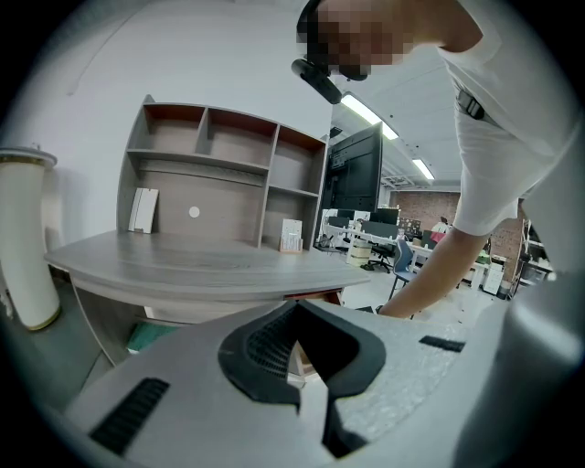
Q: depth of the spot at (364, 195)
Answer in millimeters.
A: About 936 millimeters.
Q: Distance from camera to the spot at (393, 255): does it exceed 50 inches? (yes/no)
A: Yes
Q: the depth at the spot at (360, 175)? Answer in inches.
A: 38 inches or so.
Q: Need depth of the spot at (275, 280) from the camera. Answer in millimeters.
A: 327 millimeters from the camera.
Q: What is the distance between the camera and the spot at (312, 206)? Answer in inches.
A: Around 27 inches.
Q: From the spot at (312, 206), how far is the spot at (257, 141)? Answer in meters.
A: Around 0.43 meters, point to point.
